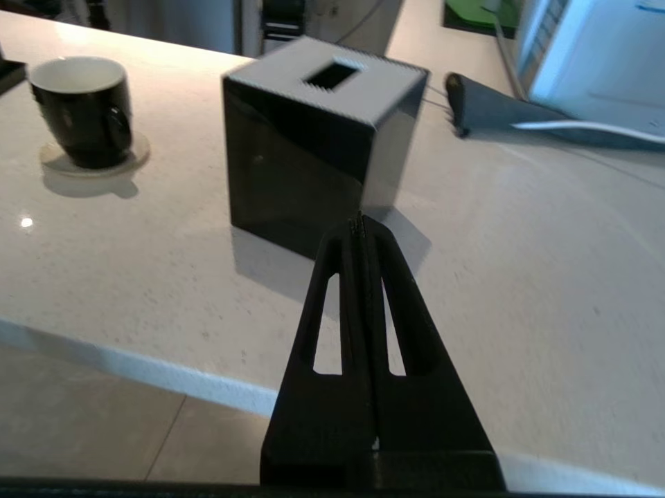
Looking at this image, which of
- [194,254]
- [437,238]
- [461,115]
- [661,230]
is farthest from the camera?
[461,115]

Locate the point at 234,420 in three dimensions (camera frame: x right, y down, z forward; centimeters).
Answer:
(-26.5, 46.5, 120.6)

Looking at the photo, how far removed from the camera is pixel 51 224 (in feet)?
1.370

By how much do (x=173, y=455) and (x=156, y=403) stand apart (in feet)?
0.509

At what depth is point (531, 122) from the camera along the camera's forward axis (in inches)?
25.63

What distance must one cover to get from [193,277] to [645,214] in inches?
21.04

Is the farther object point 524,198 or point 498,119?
point 498,119

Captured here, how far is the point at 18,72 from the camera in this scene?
1.987ft

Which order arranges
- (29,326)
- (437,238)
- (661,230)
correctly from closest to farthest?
(29,326), (437,238), (661,230)

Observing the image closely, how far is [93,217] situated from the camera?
43.0cm

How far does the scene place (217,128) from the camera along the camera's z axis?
576 mm

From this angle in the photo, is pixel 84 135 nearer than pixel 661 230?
Yes

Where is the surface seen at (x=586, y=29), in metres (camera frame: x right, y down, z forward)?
(0.341, -0.296, 0.608)

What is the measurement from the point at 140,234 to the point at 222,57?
1.433 ft

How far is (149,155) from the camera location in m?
0.517

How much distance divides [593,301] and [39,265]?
508 mm

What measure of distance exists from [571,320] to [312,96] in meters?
0.303

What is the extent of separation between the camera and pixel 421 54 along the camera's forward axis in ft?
2.766

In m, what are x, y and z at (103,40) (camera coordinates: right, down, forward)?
(-0.380, -0.347, 0.732)

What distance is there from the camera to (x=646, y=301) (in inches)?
17.45

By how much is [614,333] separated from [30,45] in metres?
0.879

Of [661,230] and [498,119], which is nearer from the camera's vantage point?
[661,230]

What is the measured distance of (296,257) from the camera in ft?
1.392
